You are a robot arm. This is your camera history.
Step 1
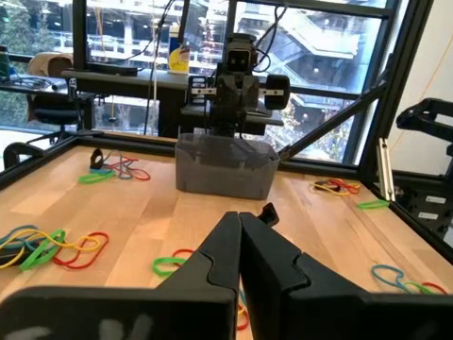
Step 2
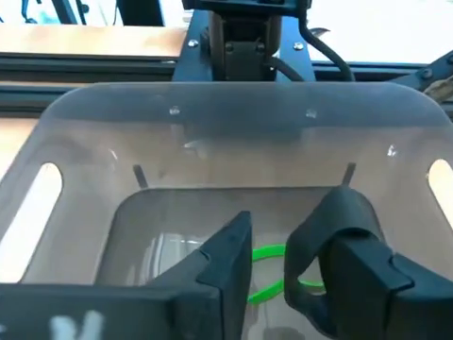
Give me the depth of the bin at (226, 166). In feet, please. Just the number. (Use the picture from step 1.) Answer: 1.8
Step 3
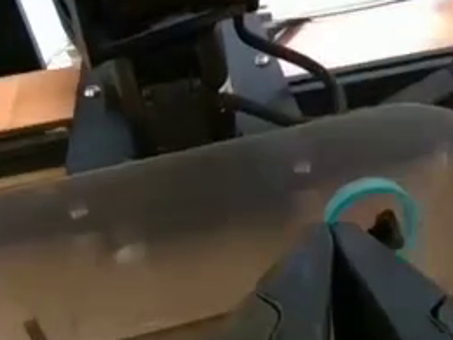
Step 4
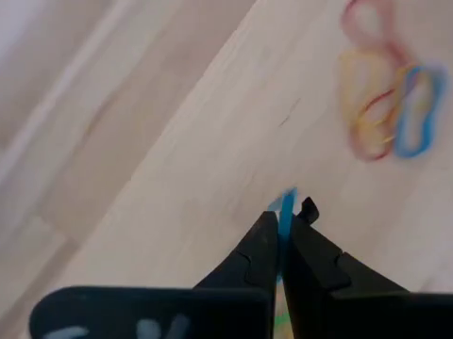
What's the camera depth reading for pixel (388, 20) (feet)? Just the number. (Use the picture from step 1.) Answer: 9.7
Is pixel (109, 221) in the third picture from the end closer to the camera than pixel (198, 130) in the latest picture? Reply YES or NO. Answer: YES
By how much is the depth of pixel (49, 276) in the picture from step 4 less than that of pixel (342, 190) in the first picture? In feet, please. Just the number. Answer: 1.5
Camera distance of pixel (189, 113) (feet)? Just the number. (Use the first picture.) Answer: 3.4
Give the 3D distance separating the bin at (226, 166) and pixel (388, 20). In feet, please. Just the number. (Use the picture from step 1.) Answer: 10.3
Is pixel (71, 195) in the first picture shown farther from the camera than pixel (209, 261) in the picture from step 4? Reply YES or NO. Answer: YES
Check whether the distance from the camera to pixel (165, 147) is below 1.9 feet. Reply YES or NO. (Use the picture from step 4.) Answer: YES
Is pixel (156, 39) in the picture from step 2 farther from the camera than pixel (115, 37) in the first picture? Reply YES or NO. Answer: NO
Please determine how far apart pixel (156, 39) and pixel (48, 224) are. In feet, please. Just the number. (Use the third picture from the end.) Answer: 0.9
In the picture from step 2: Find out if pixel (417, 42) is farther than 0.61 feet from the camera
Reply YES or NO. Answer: YES
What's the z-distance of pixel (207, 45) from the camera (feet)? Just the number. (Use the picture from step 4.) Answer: 0.8
